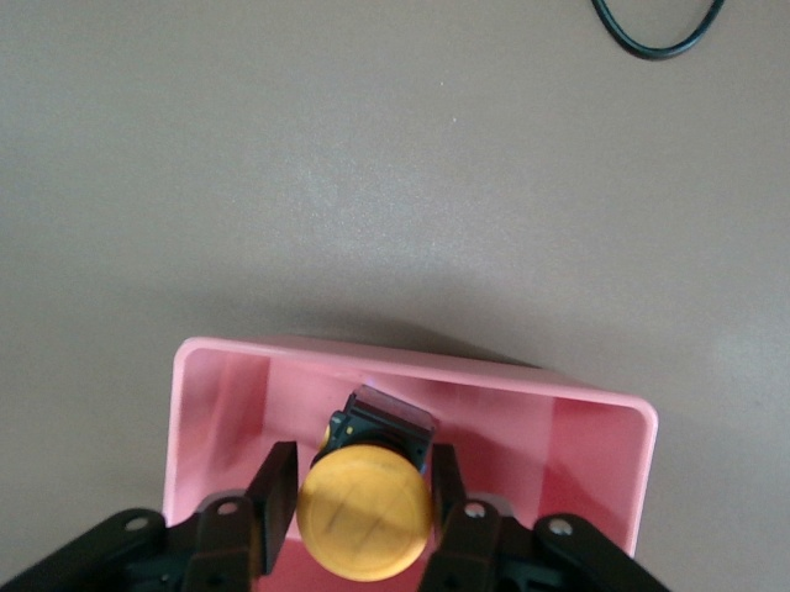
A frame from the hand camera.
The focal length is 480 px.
Q: Point to a pink box, then give the depth in inches. Answer "None" if you can't see it.
A: (617, 458), 6.1 inches
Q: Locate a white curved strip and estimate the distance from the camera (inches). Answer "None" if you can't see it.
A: None
Q: how far the yellow button near (367, 511) from gripper fingers
Report lengths in inches. Answer "None" if you can't see it.
A: Around 1.3 inches.
